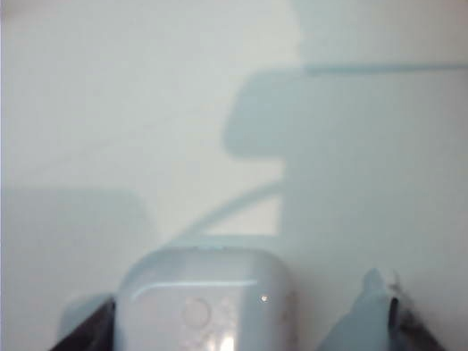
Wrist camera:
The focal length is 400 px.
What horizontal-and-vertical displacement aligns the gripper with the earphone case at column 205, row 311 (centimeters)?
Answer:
Left: 0.9 cm / up: 1.0 cm.
